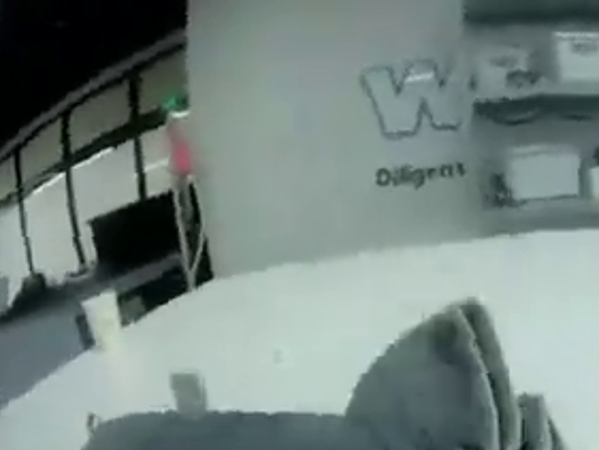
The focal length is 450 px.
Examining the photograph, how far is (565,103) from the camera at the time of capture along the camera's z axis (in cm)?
214.7

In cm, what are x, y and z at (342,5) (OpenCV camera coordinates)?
(15.2, -139.1, 263.5)

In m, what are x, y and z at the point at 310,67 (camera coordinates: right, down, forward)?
(0.005, -0.983, 2.731)

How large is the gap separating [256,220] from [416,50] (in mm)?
1425

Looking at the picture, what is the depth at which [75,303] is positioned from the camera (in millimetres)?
2080

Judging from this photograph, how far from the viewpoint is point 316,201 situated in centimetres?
279.1

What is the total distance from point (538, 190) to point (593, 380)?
2.088 m

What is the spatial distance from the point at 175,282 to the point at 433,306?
252.2cm

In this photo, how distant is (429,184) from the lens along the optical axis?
2.529m

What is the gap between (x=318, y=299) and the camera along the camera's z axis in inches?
27.36

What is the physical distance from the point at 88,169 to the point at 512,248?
4.191 m

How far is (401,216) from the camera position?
261.4 centimetres

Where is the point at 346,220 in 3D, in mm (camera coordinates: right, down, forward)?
(283, -24, 2739)

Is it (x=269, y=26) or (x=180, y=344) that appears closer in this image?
(x=180, y=344)

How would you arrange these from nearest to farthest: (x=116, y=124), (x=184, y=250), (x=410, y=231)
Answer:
1. (x=410, y=231)
2. (x=184, y=250)
3. (x=116, y=124)

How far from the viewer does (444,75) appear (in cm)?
244.7

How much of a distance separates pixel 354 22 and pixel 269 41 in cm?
55.7

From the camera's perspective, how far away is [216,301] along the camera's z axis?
2.910 ft

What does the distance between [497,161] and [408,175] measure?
1.837 ft

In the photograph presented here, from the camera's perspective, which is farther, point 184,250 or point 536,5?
point 184,250

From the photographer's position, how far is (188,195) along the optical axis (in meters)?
3.096

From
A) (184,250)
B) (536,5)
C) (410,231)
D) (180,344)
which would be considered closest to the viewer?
(180,344)
